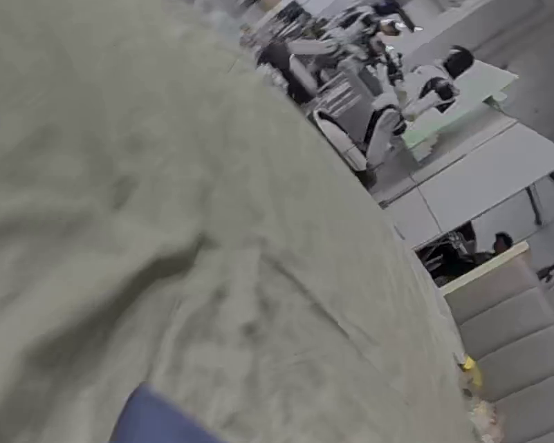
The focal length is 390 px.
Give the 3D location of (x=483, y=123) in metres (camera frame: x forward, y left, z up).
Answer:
(3.829, -2.171, 1.109)

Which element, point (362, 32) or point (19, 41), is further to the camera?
point (362, 32)

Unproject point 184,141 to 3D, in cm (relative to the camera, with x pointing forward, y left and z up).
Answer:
(31.3, 7.3, 6.7)

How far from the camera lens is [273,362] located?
0.243 metres

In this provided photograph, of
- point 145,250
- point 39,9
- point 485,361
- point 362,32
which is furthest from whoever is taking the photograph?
point 362,32

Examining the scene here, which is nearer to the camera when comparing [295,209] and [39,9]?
[39,9]

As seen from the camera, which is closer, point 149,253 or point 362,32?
point 149,253

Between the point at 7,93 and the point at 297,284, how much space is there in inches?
10.33

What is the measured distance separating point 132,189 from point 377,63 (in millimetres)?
3429

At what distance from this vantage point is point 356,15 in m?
3.709

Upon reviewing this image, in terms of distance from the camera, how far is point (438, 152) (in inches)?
155.84

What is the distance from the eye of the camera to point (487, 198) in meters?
2.878

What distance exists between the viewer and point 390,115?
9.680 ft

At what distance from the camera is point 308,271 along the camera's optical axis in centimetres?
37.6

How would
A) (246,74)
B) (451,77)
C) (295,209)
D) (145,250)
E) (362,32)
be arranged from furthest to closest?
(362,32) > (451,77) > (246,74) > (295,209) > (145,250)

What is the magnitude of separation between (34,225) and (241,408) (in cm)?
14.0

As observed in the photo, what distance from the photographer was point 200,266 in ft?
0.767

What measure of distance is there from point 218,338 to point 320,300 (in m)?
0.169

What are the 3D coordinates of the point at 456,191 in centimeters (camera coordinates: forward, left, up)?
(323.4, -154.3, 30.8)

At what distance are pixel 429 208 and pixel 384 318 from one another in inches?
120.39

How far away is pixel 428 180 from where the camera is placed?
371.3 centimetres

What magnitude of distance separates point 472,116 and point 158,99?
4498 millimetres

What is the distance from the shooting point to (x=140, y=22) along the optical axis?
0.412 meters
